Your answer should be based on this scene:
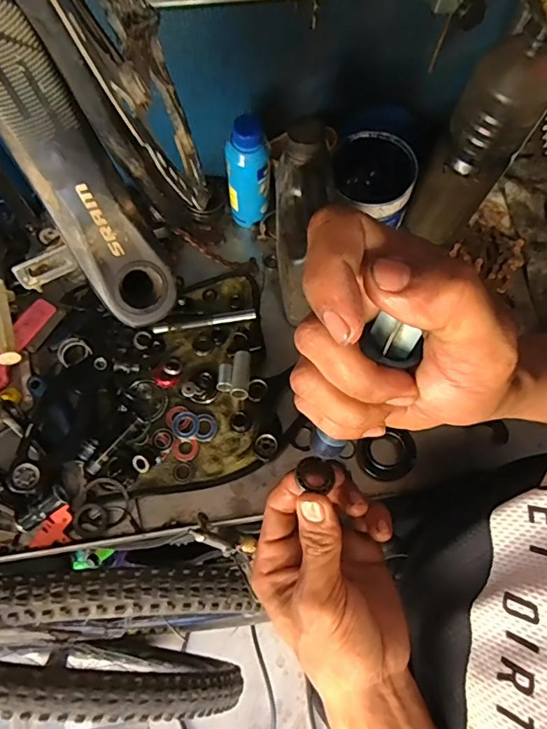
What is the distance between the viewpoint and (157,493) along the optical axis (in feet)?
1.70

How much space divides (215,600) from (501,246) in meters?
0.63

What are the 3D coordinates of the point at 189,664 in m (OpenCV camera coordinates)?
(-0.182, 0.652, 1.054)

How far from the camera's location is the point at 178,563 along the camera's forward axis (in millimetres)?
711

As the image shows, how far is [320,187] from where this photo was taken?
432mm

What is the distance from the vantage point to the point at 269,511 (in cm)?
30.5

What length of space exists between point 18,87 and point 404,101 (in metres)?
0.47

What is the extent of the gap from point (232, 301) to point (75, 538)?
0.31m

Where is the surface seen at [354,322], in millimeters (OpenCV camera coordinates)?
(28, -15, 167)

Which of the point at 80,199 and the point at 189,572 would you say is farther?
the point at 189,572

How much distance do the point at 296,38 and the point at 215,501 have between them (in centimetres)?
47.9

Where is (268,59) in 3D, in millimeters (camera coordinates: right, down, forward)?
(-5, -315, 499)

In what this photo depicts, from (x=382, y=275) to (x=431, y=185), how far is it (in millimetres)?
453

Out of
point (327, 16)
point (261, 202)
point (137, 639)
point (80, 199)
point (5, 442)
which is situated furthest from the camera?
point (137, 639)

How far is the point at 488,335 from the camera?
0.17 m

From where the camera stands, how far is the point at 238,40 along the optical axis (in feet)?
1.57

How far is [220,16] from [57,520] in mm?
518

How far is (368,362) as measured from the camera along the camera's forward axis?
0.19 m

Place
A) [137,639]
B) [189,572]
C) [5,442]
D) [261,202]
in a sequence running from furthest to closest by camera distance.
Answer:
[137,639]
[189,572]
[261,202]
[5,442]

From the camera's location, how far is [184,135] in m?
0.23

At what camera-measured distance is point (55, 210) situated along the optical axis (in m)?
0.26

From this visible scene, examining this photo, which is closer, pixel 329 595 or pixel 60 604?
pixel 329 595

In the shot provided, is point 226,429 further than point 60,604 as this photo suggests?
No
